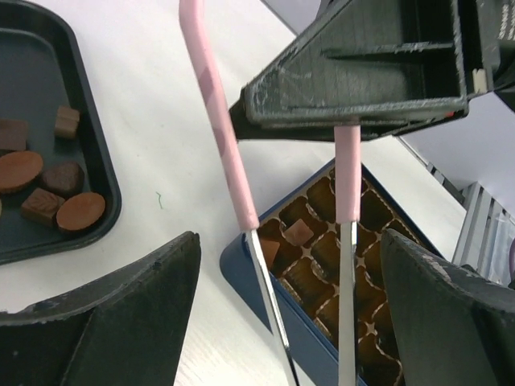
Along the viewing direction, how far away is the brown grid insert? I need it in cm. 30.6 centimeters, roughly.
How far off are the gripper fingertips from the tray seen at x=22, y=36? I need it in cm. Approximately 34.0 centimeters.
What lateral correction lines the TCP up with the brown grid insert? I need it in cm. It's 1.1 centimeters to the right.
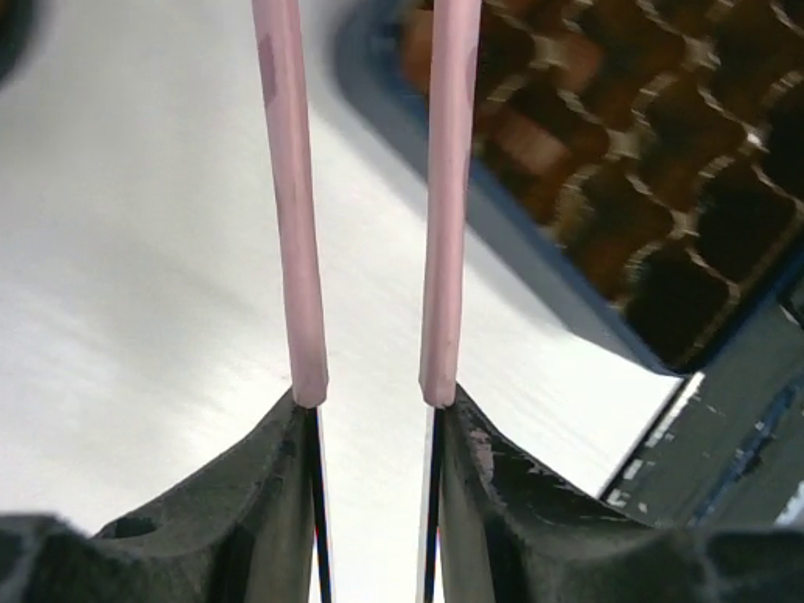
Along the viewing direction, how far away is the tray seen at x=716, y=64? I need it in cm. 24.5 centimeters, roughly.
What lateral correction lines the TCP up with the tray seen at x=716, y=64? I need it in cm. It's 12.4 centimeters to the right.
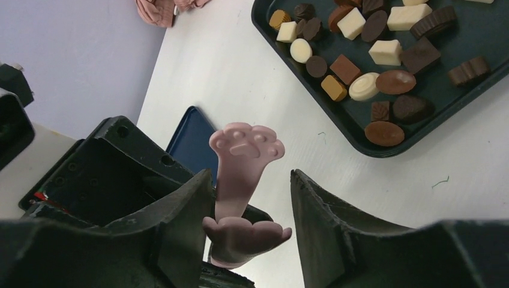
Along the viewing direction, how far away is the tray seen at x=479, y=37? I need it in cm. 22.9 centimeters, roughly.
What lateral correction lines the TCP up with the tray seen at x=479, y=37? I need it in cm. It's 20.3 centimeters to the right.
